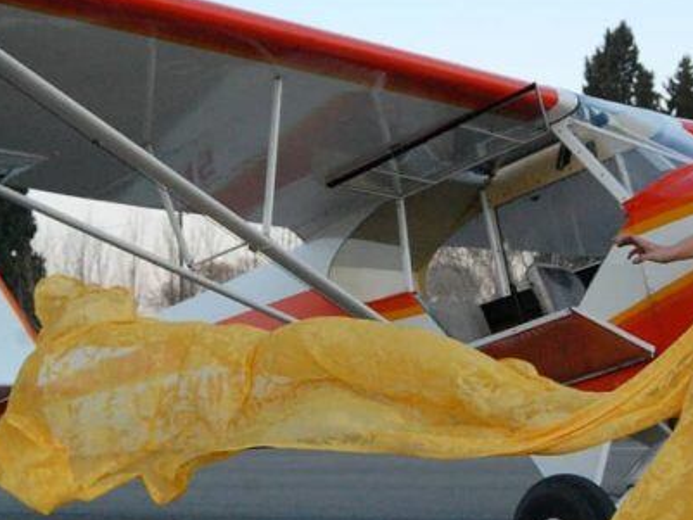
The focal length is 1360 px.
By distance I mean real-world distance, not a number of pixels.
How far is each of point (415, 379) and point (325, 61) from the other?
9.75 ft

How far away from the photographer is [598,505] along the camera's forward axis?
619 centimetres

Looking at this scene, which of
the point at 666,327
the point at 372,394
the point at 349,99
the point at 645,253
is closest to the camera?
the point at 645,253

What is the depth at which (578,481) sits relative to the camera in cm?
633

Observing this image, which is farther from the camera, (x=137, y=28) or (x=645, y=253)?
(x=137, y=28)

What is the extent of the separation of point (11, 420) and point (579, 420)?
8.27ft

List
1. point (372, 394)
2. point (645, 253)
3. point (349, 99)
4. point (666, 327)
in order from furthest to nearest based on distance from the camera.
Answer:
point (349, 99), point (666, 327), point (372, 394), point (645, 253)

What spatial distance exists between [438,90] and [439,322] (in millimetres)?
1368

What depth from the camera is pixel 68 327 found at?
239 inches

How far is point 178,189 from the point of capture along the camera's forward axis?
711cm

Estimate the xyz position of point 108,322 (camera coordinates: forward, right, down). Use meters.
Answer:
(6.02, -1.03, 0.27)

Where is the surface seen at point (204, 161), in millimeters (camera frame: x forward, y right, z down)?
(8759, -900, -629)

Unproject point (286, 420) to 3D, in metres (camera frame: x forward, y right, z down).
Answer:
(5.23, -0.23, 0.61)

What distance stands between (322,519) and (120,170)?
3.15 meters

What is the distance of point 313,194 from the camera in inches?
340

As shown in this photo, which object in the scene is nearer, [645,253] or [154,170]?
[645,253]

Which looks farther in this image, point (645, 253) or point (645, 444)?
point (645, 444)

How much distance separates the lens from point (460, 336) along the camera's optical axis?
7932 mm

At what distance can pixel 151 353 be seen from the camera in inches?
224

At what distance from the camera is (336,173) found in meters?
8.44

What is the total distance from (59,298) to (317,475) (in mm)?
11048

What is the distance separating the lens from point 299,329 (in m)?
5.35

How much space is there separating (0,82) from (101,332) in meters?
2.31
